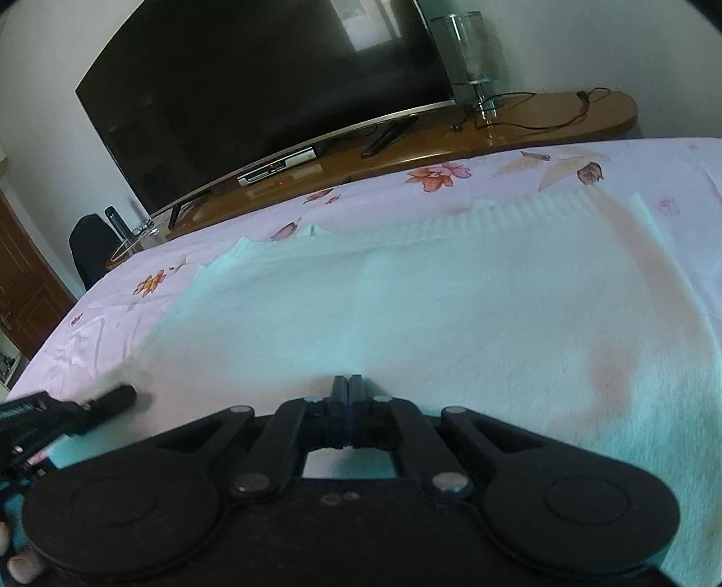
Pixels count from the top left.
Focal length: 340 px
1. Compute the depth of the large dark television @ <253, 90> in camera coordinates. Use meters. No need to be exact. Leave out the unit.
0.72
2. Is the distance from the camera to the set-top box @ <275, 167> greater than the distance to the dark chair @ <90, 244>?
no
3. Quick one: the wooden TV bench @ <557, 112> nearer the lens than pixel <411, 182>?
no
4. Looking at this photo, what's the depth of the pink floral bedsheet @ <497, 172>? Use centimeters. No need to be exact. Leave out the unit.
27
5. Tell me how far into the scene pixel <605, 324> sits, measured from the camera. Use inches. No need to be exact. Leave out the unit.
5
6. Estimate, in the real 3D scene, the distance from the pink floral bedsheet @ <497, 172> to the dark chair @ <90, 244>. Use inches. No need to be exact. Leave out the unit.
95
